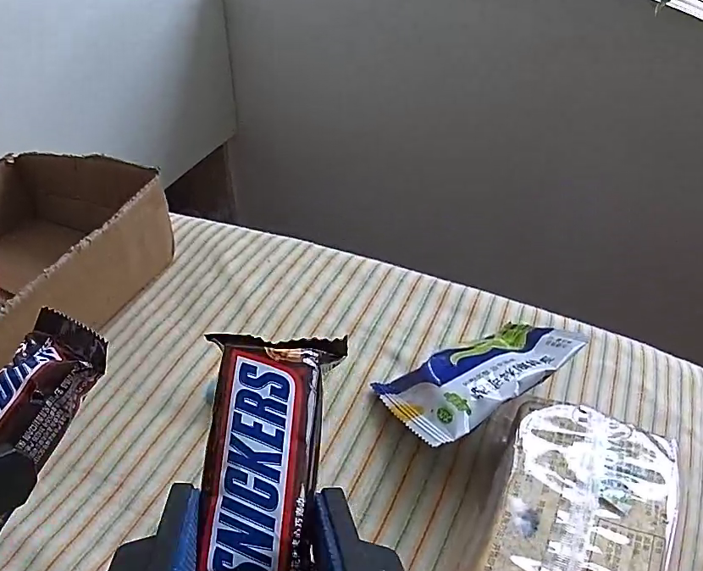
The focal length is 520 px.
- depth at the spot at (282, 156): 80.2 centimeters
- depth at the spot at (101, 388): 24.4 centimeters
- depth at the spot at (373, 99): 69.6 centimeters
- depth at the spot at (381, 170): 76.0 centimeters
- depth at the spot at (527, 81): 60.6 centimeters
